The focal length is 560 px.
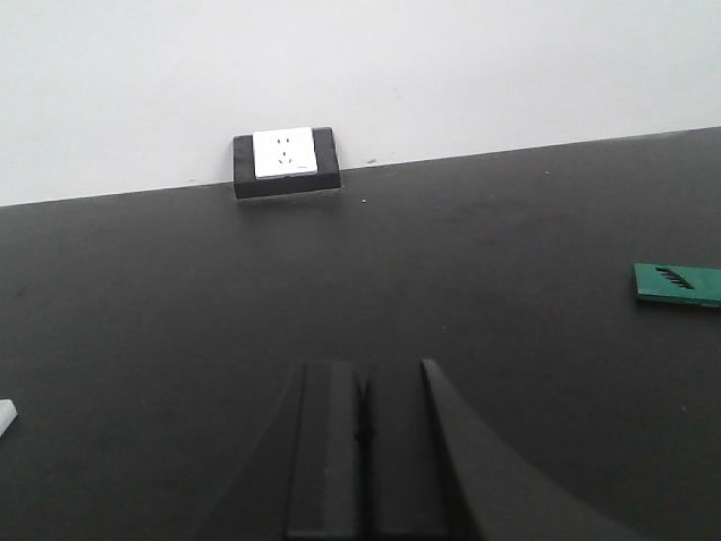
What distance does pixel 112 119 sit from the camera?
2.617 feet

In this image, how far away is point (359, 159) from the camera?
0.87m

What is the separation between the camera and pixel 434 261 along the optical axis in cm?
51.4

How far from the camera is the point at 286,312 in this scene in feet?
1.51

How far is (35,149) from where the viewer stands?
802 mm

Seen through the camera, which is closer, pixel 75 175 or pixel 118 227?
pixel 118 227

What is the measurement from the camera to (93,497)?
0.31 m

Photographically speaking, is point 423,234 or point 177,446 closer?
point 177,446

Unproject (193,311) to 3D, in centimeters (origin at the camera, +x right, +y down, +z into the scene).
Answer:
(-14.1, 3.4, 47.3)

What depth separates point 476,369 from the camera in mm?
378

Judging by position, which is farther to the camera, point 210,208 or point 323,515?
point 210,208

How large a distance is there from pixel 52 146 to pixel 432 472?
876 mm

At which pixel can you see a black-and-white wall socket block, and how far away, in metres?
(287, 157), 0.758 metres

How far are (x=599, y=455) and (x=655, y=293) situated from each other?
0.21 m

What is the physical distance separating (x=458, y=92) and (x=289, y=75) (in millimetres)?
255

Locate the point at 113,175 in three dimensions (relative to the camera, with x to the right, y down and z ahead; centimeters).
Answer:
(-36.8, -14.3, 83.6)

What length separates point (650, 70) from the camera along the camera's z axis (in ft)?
2.85

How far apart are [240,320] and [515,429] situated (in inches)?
8.96
